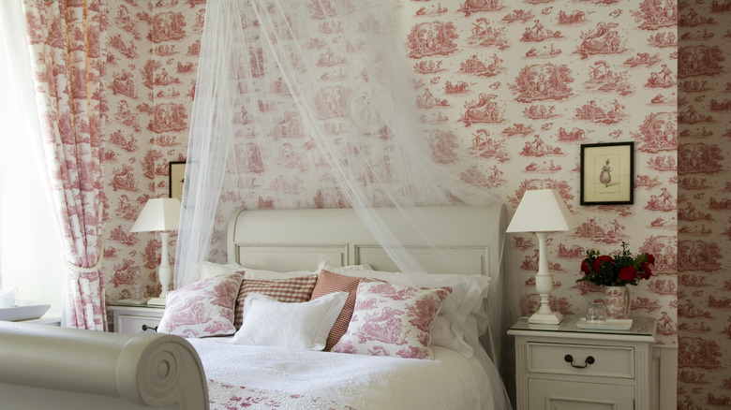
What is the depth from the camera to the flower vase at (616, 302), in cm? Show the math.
Opposite edges: (617, 286), (617, 319)
Physical size parallel to the image plane ≈ 16.8 cm
Size in the image = 319 - 286 = 33 px
Focal length ≈ 680 px
Depth = focal length · physical size / size in the image = 680 · 16.8 / 33 = 346.2 cm
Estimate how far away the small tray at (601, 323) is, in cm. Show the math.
Opposite edges: (576, 323), (632, 325)
Physical size parallel to the image plane ≈ 27.5 cm
Size in the image = √((632 - 576)² + (325 - 323)²) = 56 px
Depth = focal length · physical size / size in the image = 680 · 27.5 / 56 = 333.9 cm
